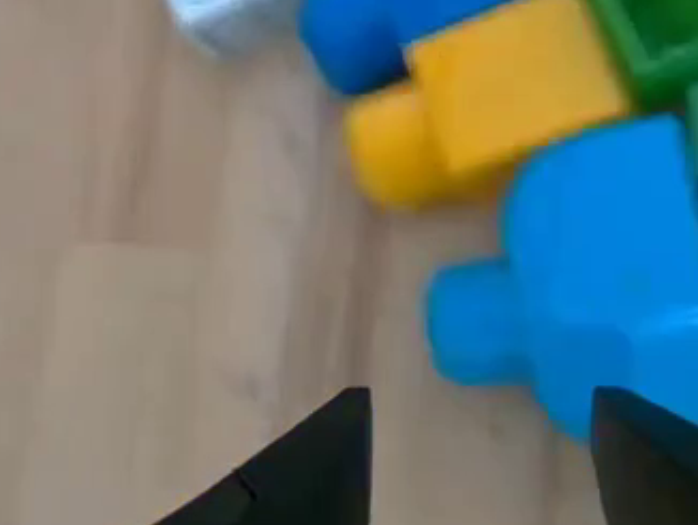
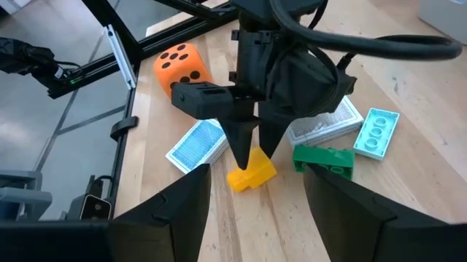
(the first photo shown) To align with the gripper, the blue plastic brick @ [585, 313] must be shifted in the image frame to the left.
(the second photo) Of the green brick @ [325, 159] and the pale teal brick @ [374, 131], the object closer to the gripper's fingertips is the green brick.
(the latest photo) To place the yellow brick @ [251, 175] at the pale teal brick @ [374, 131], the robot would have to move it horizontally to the right in the image.
